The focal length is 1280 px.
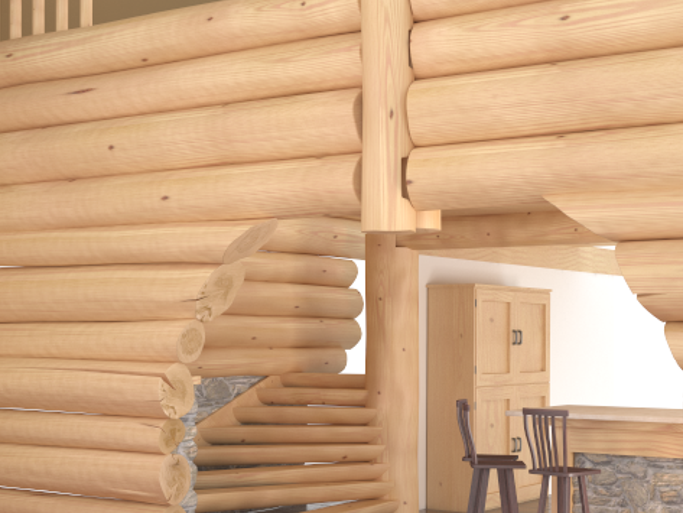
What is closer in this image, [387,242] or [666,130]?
[666,130]

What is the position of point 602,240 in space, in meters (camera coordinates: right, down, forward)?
(2.42, -0.14, 11.89)

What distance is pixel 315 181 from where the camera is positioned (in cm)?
949

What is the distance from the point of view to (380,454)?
12901 mm

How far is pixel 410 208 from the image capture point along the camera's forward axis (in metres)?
9.13

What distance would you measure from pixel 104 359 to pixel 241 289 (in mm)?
2494

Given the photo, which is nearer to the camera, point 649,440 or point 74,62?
point 649,440

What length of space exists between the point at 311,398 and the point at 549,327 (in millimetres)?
3232

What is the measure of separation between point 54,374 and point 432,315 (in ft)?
14.6

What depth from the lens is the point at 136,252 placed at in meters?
10.6

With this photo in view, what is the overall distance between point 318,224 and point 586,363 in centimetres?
500

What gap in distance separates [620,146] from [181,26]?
12.9 feet

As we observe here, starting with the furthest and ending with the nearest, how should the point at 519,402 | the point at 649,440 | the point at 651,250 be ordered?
the point at 519,402 → the point at 649,440 → the point at 651,250

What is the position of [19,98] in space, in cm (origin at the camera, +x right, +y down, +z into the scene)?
(-285, -139, 1146)

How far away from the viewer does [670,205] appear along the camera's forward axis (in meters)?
7.95

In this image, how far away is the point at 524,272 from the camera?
51.5ft

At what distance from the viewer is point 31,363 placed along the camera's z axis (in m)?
11.2

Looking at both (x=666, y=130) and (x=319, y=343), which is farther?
(x=319, y=343)

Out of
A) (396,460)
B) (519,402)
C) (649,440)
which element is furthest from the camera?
(519,402)

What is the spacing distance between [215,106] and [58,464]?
11.0 feet

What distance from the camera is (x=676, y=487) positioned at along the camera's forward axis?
9.59 m

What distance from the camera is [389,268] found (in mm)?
13037

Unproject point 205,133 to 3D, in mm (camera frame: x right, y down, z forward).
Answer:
(-1064, -957, 10133)
